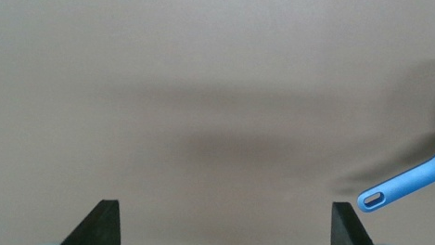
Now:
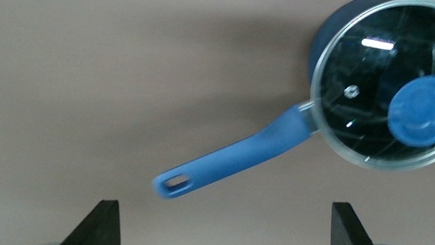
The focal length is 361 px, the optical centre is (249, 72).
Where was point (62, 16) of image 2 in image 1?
[264, 79]
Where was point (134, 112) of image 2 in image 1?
[310, 152]
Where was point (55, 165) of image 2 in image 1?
[241, 198]
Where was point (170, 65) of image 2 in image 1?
[340, 114]
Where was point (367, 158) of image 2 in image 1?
out of view
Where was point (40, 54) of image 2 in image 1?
[243, 108]
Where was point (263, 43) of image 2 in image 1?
[411, 95]
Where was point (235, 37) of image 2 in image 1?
[390, 91]
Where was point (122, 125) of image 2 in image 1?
[300, 163]
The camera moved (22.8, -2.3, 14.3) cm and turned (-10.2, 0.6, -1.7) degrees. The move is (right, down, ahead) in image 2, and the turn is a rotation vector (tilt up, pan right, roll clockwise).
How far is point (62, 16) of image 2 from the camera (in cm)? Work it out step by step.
In image 1: (264, 79)
Lens distortion: small
Without the rotation = (264, 79) rotated by (10.2, -0.6, 1.7) degrees = (261, 15)
Shift in x = 261 - 62 = 199 px
Pixels from centre = 261 - 249 = 12 px
Depth = (focal length × move right - pixels from centre × move ahead) / shift = (361 × 22.8 - 12 × 14.3) / 199 = (8230.8 - 171.6) / 199 = 8059.2 / 199 = 40.5 cm
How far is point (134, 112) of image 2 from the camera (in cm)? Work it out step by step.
In image 1: (310, 152)
Lens distortion: small
Without the rotation = (310, 152) rotated by (10.2, -0.6, 1.7) degrees = (303, 88)
Shift in x = 303 - 134 = 169 px
Pixels from centre = 303 - 249 = 54 px
Depth = (focal length × move right - pixels from centre × move ahead) / shift = (361 × 22.8 - 54 × 14.3) / 169 = (8230.8 - 772.2) / 169 = 7458.6 / 169 = 44.1 cm
